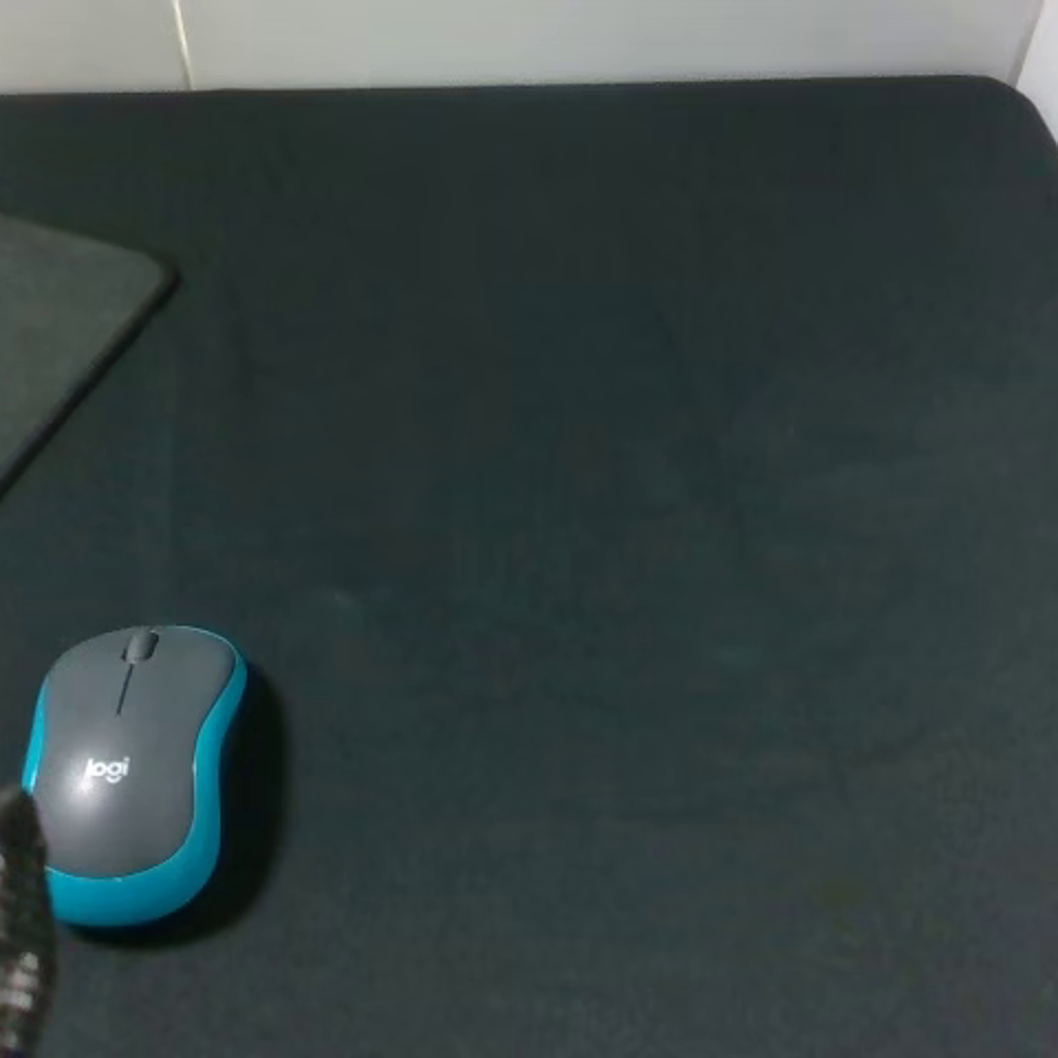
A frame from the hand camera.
Operator: Could a parallel gripper set to 100 mm close around the mouse?
Robot: yep
Operator: Length of the mouse?
Robot: about 88 mm
